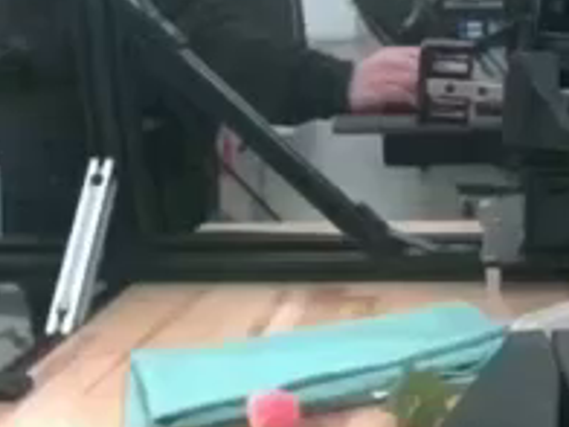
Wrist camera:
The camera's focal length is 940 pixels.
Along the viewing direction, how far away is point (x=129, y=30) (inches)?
approx. 30.7 in
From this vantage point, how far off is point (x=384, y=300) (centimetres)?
approx. 73.3 cm
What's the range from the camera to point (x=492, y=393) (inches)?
approx. 3.3 in
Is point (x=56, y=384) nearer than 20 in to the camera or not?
no
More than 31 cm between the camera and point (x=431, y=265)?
yes
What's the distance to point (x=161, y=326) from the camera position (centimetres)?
approx. 73.2 cm
